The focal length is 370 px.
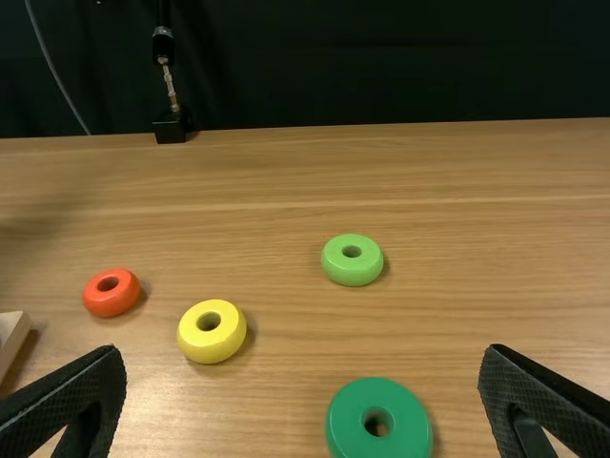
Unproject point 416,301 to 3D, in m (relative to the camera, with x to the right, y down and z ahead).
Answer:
(0.094, 0.057, 0.293)

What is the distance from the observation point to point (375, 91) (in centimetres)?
63.0

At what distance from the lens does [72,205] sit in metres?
0.44

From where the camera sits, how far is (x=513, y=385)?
0.08m

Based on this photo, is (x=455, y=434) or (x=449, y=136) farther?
(x=449, y=136)

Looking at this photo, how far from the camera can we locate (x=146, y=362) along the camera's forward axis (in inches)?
10.36

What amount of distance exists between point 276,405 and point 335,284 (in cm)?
11.3

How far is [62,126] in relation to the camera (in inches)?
27.68

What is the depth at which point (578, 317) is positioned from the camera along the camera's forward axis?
0.27 meters

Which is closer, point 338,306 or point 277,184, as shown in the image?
point 338,306

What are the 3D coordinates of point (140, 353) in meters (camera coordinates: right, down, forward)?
(-0.116, 0.090, 0.269)

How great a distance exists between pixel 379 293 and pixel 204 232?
19.0 centimetres

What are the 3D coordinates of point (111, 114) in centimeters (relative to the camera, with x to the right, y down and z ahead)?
(-35.1, -21.7, 68.7)

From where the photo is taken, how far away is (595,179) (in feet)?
1.39

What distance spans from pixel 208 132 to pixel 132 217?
0.780 ft

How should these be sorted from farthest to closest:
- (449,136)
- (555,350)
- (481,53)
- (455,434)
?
(481,53) > (449,136) > (555,350) > (455,434)

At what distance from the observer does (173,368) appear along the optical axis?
25.7 centimetres

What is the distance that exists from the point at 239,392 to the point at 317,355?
0.06 m

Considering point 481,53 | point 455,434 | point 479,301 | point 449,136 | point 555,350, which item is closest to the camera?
point 455,434

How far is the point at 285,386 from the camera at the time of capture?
242 millimetres

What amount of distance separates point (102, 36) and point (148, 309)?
54.1 centimetres

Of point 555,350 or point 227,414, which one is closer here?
point 227,414

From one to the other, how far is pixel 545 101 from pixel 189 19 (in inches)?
23.81
